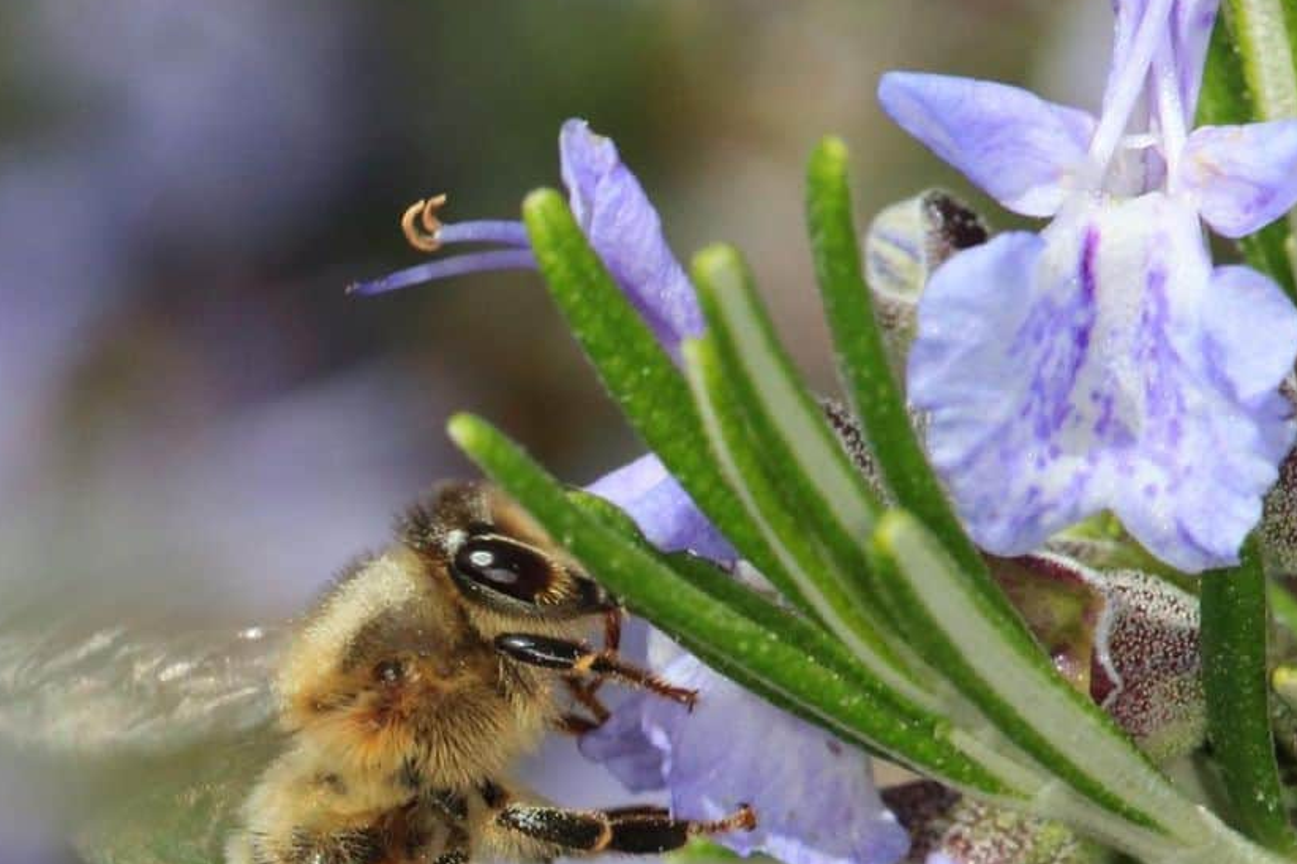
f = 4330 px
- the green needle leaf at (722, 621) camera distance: 7 centimeters
